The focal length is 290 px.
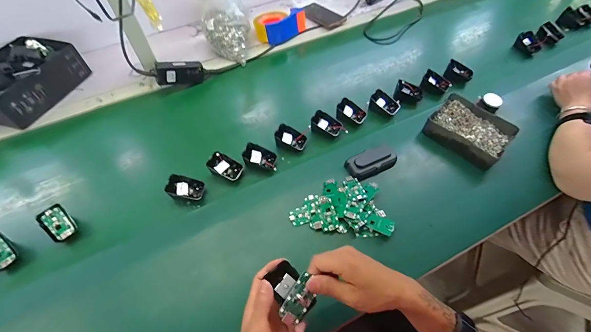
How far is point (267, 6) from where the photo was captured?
115.0cm

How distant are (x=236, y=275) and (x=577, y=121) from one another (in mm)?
750

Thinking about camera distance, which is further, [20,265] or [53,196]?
[53,196]

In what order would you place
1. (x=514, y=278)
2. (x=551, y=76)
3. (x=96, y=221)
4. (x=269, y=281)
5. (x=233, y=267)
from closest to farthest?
(x=269, y=281)
(x=233, y=267)
(x=96, y=221)
(x=551, y=76)
(x=514, y=278)

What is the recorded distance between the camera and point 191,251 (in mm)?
519

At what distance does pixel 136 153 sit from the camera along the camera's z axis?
1.026m

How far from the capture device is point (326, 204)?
1.818ft

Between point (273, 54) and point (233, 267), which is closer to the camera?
point (233, 267)

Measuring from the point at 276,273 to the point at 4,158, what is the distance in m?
0.895

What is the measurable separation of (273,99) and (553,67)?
82.5cm

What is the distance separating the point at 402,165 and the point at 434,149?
0.085 metres

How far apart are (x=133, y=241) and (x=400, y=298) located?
1.759ft

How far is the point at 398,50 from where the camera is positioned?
2.942 ft

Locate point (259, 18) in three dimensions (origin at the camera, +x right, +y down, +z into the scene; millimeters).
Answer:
(-108, -450, 893)

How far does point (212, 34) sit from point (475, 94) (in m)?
0.887

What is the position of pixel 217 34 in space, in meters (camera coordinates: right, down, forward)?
(-0.210, -0.356, 0.795)

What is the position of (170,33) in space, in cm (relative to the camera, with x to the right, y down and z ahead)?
(-41.2, -43.6, 96.5)

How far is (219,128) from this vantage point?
40.07 inches

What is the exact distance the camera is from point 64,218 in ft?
1.791

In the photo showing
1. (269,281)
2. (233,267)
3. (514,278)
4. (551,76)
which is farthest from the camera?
(514,278)

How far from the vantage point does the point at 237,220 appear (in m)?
0.540

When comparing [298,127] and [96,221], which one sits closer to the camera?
[96,221]

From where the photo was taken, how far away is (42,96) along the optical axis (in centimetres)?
71.7
